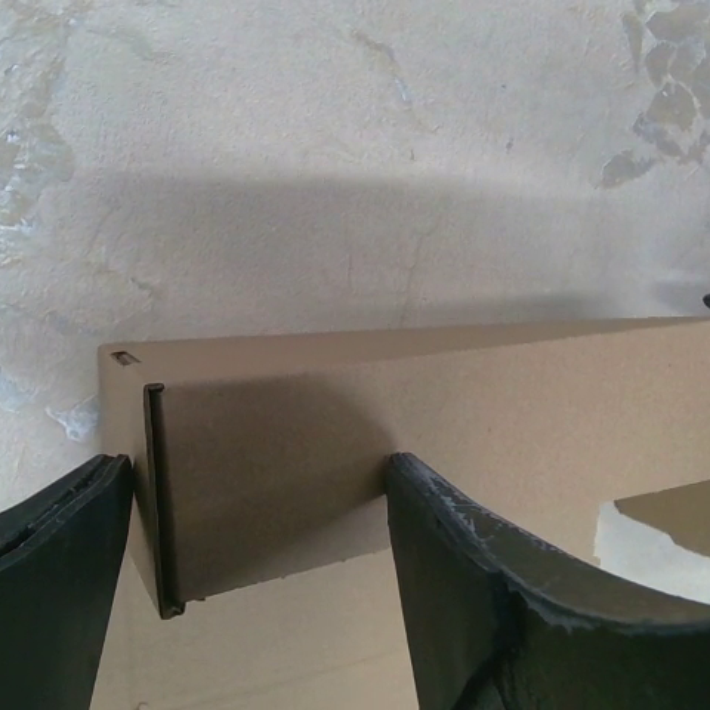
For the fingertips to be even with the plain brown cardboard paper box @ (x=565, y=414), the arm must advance 2 centimeters.
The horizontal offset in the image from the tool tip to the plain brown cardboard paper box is 8 centimeters right.
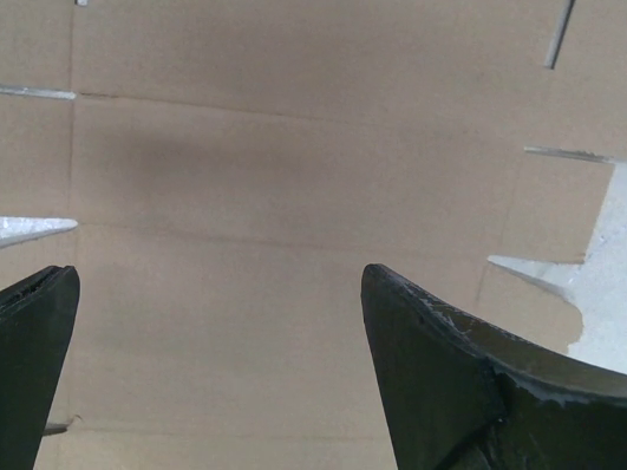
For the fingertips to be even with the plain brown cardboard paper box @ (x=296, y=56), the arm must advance 8 centimeters.
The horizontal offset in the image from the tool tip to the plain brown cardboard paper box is 3 centimeters right.
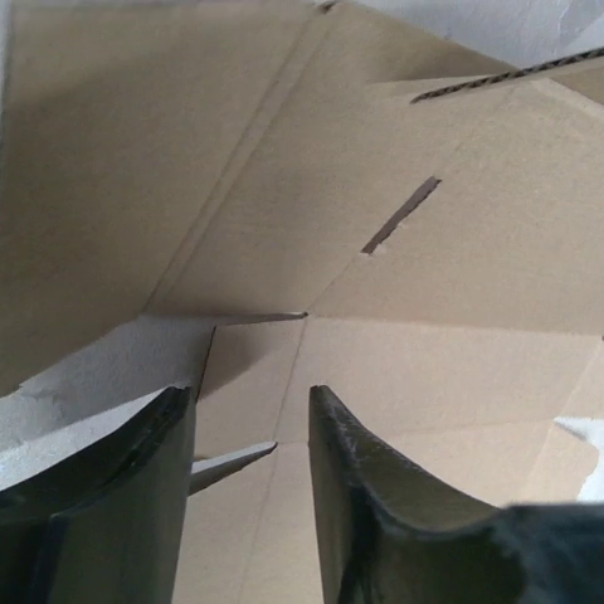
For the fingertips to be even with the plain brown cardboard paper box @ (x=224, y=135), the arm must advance 2 centimeters.
